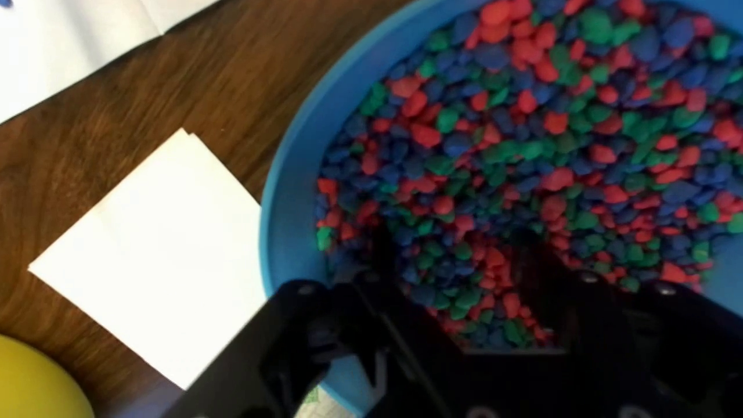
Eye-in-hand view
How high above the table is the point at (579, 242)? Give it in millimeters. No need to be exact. roughly 30 millimeters
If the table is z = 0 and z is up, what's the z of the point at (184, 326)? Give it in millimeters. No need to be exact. roughly 0 millimeters
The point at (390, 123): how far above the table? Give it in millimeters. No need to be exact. roughly 42 millimeters
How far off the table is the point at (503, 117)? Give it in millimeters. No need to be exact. roughly 43 millimeters
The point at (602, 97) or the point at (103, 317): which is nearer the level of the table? the point at (103, 317)
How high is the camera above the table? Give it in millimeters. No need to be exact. roughly 175 millimeters
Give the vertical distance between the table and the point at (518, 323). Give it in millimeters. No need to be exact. roughly 37 millimeters
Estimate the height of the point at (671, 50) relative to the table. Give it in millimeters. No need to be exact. roughly 52 millimeters
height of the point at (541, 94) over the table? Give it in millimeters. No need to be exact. roughly 46 millimeters
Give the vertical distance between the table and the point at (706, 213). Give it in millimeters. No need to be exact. roughly 44 millimeters
